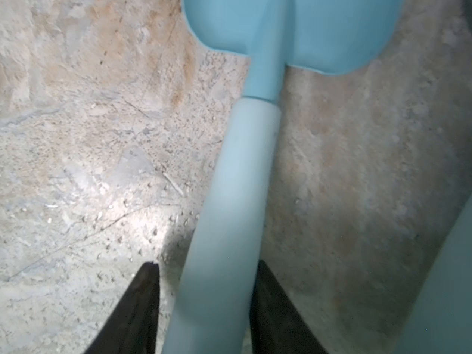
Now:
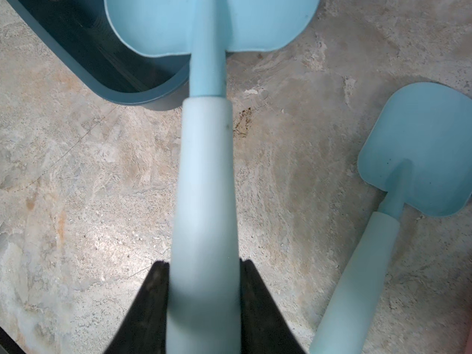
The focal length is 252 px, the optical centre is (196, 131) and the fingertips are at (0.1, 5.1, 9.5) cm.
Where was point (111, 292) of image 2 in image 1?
out of view
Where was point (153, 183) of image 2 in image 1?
[36, 102]
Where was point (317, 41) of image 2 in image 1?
out of view
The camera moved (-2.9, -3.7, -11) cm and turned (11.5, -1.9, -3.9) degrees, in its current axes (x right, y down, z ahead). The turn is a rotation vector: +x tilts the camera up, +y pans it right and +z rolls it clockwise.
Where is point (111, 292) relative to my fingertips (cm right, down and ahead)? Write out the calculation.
In image 1: out of view, so can't triangulate
Estimated depth ≈ 21.3 cm
Right of the camera ≈ -7.2 cm
Down from the camera ≈ 12.7 cm
Offset = (right, down, depth) - fingertips = (-7.2, 12.7, 21.3) - (0.1, 5.1, 9.5) = (-7.3, 7.6, 11.8) cm
Between the fingers? no
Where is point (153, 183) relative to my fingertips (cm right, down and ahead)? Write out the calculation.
In image 1: (36, 102)
Lens distortion: small
Without the rotation = (36, 102) rotated by (-11.5, 1.9, 3.9) degrees = (49, 143)
Parallax in x = 49 - 153 = -104 px
Pixels from centre = 49 - 196 = -147 px
Depth = (focal length × move right - pixels from centre × move ahead) / parallax = (252 × (-2.9) - (-147) × (-11)) / (-104) = (-730.8 - 1617) / (-104) = -2347.8 / (-104) = 22.6 cm
Right of the camera ≈ -3.8 cm
Down from the camera ≈ 4.3 cm
Offset = (right, down, depth) - fingertips = (-3.8, 4.3, 22.6) - (0.1, 5.1, 9.5) = (-3.9, -0.8, 13.1) cm
Between the fingers? no
